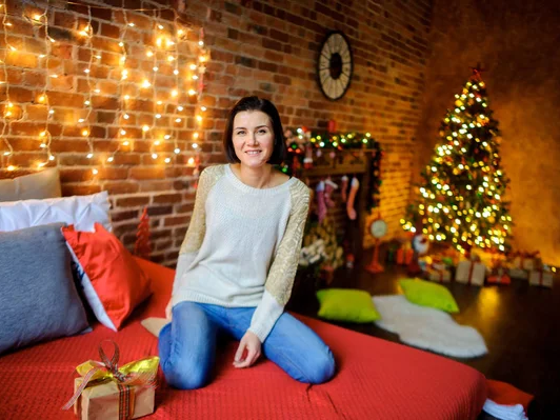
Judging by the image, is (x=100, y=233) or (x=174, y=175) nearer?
(x=100, y=233)

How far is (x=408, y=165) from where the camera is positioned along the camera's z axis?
579 cm

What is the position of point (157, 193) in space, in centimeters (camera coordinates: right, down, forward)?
(-73, -10, 276)

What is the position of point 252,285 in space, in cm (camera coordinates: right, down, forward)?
(-10, 29, 173)

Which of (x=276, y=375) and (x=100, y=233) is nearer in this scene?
(x=276, y=375)

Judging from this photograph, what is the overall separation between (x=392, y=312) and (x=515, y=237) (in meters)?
2.77

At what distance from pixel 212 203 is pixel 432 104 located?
4.67m

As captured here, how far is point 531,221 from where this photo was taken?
16.6ft

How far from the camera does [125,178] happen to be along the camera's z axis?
101 inches

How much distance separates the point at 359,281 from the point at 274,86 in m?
1.74

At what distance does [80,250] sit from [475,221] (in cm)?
377

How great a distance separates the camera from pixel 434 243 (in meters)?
5.35

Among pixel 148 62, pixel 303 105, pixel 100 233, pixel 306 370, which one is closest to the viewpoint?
pixel 306 370

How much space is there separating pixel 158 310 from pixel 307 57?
8.49 feet

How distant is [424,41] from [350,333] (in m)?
4.73

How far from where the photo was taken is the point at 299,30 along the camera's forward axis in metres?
3.62

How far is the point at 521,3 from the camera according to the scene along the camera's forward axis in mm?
5004

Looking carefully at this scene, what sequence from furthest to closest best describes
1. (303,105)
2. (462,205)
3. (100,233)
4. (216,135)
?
1. (462,205)
2. (303,105)
3. (216,135)
4. (100,233)

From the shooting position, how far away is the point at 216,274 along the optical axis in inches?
68.1

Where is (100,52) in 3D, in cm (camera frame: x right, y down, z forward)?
(-90, -79, 232)

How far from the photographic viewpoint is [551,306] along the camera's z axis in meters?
3.60

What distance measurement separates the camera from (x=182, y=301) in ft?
5.59

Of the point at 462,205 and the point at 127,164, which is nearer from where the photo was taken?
the point at 127,164
